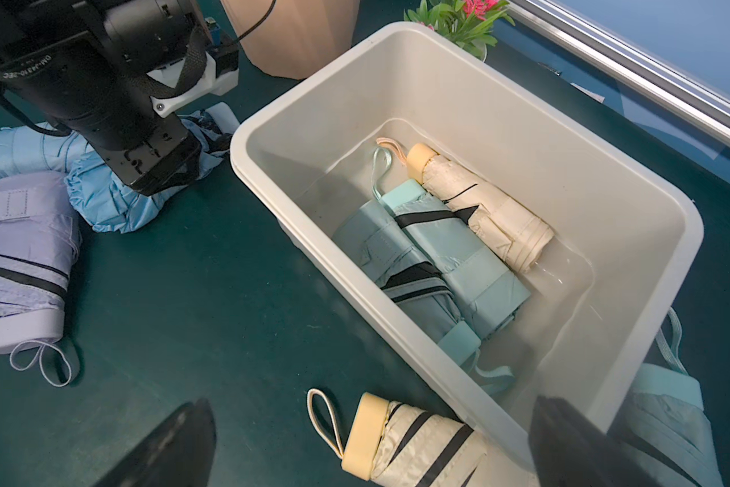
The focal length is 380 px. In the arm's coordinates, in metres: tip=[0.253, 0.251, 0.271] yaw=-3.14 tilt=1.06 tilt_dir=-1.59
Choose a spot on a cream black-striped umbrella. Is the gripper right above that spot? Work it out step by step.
Cream black-striped umbrella: pixel (447, 467)
Spot straight below the gripper: (355, 474)
Error right in the image ≈ 0.069 m
Error up in the image ≈ 0.004 m
Image right, in the arm's axes = (cos(yaw), sin(yaw)) = (cos(-3.14), sin(-3.14)) = (-1.000, -0.002)
Image up, in the arm's axes = (-sin(yaw), cos(yaw)) = (0.002, -1.000)
Move = error right × image right + error up × image up = 0.069 × (-1.000, -0.002) + 0.004 × (0.002, -1.000) = (-0.069, -0.004) m
New position = tip + move = (0.253, 0.251) + (-0.069, -0.004) = (0.184, 0.247) m
Length of the move = √((-0.069)² + (-0.004)²) = 0.069 m
Lined up (within 0.02 m)? 0.069 ≥ 0.02, so no
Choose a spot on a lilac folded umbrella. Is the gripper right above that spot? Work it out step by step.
Lilac folded umbrella: pixel (27, 254)
Spot straight below the gripper: (355, 474)
Error right in the image ≈ -0.313 m
Error up in the image ≈ 0.157 m
Image right, in the arm's axes = (cos(yaw), sin(yaw)) = (cos(-3.14), sin(-3.14)) = (-1.000, -0.002)
Image up, in the arm's axes = (-sin(yaw), cos(yaw)) = (0.002, -1.000)
Move = error right × image right + error up × image up = -0.313 × (-1.000, -0.002) + 0.157 × (0.002, -1.000) = (0.313, -0.156) m
New position = tip + move = (0.253, 0.251) + (0.313, -0.156) = (0.566, 0.095) m
Length of the move = √(0.313² + (-0.156)²) = 0.350 m
Lined up (within 0.02 m)? 0.350 ≥ 0.02, so no
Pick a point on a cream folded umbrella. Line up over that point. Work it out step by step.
Cream folded umbrella: pixel (482, 208)
Spot straight below the gripper: (355, 474)
Error right in the image ≈ 0.119 m
Error up in the image ≈ 0.207 m
Image right, in the arm's axes = (cos(yaw), sin(yaw)) = (cos(-3.14), sin(-3.14)) = (-1.000, -0.002)
Image up, in the arm's axes = (-sin(yaw), cos(yaw)) = (0.002, -1.000)
Move = error right × image right + error up × image up = 0.119 × (-1.000, -0.002) + 0.207 × (0.002, -1.000) = (-0.119, -0.207) m
New position = tip + move = (0.253, 0.251) + (-0.119, -0.207) = (0.134, 0.044) m
Length of the move = √((-0.119)² + (-0.207)²) = 0.239 m
Lined up already (within 0.02 m)? 0.239 ≥ 0.02, so no
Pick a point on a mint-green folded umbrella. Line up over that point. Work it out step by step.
Mint-green folded umbrella: pixel (447, 254)
Spot straight below the gripper: (355, 474)
Error right in the image ≈ 0.082 m
Error up in the image ≈ 0.164 m
Image right, in the arm's axes = (cos(yaw), sin(yaw)) = (cos(-3.14), sin(-3.14)) = (-1.000, -0.002)
Image up, in the arm's axes = (-sin(yaw), cos(yaw)) = (0.002, -1.000)
Move = error right × image right + error up × image up = 0.082 × (-1.000, -0.002) + 0.164 × (0.002, -1.000) = (-0.082, -0.164) m
New position = tip + move = (0.253, 0.251) + (-0.082, -0.164) = (0.171, 0.087) m
Length of the move = √((-0.082)² + (-0.164)²) = 0.183 m
Lined up already (within 0.02 m)? 0.183 ≥ 0.02, so no
